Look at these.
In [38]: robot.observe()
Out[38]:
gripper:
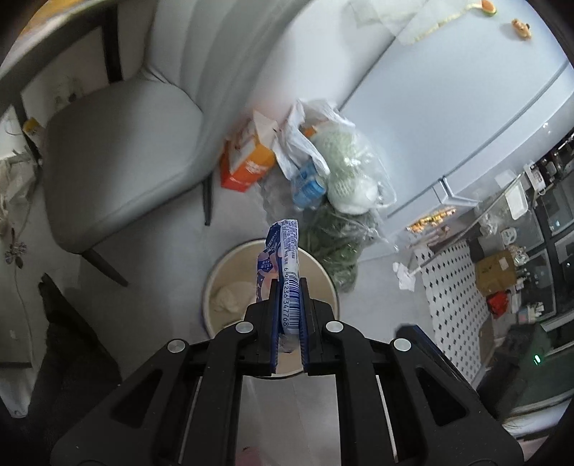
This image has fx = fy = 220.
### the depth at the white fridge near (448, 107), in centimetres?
40.0 cm

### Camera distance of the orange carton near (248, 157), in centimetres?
72.2 cm

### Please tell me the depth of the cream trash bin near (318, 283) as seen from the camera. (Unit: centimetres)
41.8 cm

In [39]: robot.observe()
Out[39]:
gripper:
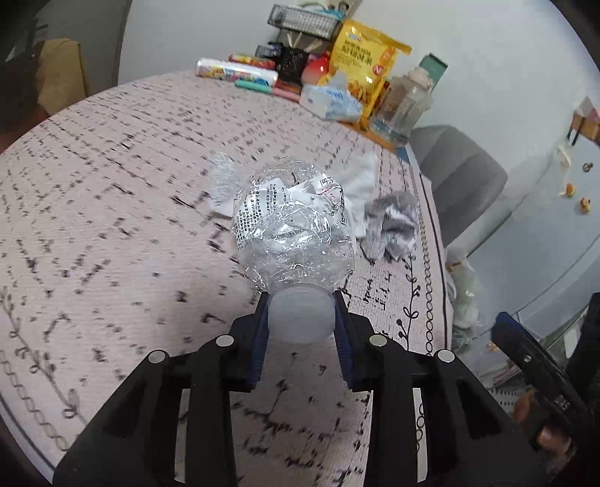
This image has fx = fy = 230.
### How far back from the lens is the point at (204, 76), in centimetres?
41.5 cm

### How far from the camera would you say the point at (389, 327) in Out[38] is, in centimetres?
93.7 cm

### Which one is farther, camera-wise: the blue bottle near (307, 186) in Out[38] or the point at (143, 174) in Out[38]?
the blue bottle near (307, 186) in Out[38]

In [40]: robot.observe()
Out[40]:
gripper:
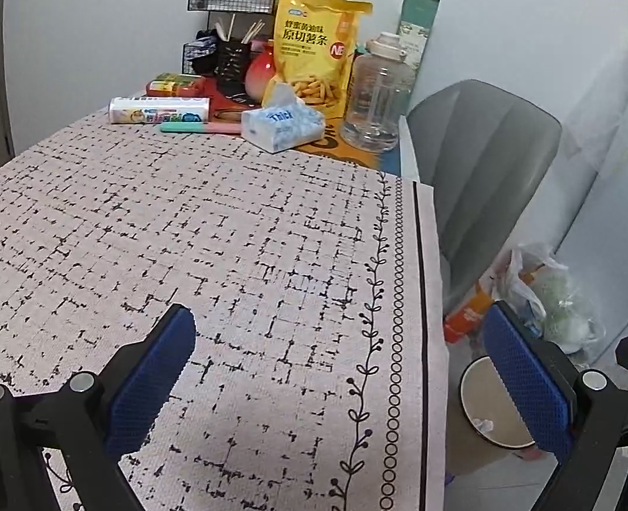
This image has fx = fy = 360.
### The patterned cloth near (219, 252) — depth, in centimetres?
39.5 cm

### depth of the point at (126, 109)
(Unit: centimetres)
57.3 cm

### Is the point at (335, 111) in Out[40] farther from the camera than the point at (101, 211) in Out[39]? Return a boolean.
true

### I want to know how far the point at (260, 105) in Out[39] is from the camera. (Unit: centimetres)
37.9 cm

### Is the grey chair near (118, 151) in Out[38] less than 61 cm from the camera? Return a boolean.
true

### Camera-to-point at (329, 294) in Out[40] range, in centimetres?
37.6 cm

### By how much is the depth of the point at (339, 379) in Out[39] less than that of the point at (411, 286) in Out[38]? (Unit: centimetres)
97.7 cm

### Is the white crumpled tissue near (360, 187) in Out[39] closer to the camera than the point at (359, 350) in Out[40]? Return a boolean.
true

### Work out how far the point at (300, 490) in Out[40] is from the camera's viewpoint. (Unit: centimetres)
22.1 cm

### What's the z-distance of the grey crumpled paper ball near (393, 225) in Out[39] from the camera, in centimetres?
19.1 cm

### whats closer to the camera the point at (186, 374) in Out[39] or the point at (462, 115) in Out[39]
the point at (186, 374) in Out[39]

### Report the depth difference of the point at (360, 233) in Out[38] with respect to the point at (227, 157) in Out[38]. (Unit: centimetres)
-23.3 cm

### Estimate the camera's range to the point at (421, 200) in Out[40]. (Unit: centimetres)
56.8 cm

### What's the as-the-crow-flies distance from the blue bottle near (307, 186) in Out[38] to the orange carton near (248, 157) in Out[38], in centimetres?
24.2 cm

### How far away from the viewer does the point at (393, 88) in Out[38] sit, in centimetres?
54.2 cm

